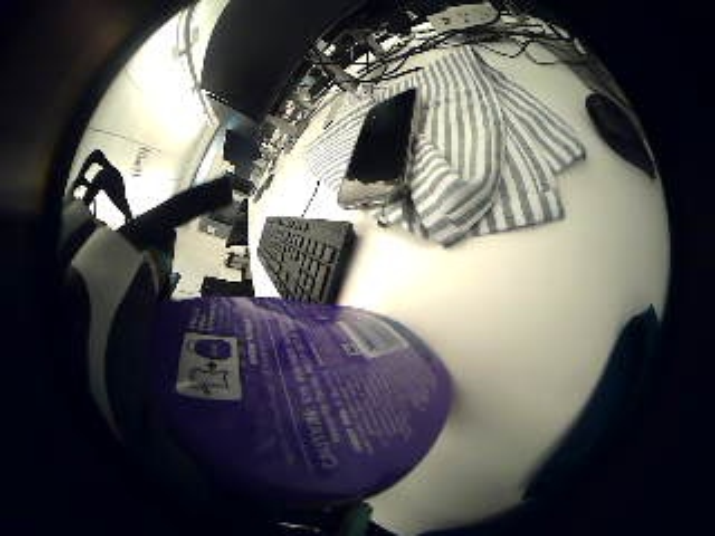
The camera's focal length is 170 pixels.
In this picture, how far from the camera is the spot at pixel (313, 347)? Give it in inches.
About 2.5in from the camera.
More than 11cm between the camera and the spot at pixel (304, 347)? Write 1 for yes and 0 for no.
0
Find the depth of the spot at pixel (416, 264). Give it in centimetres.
I'd estimate 11.7cm.
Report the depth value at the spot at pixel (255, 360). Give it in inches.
The spot at pixel (255, 360) sits about 1.8in away.
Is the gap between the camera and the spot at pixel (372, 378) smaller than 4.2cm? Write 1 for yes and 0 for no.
0
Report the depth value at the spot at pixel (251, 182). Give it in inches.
Approximately 29.3in.
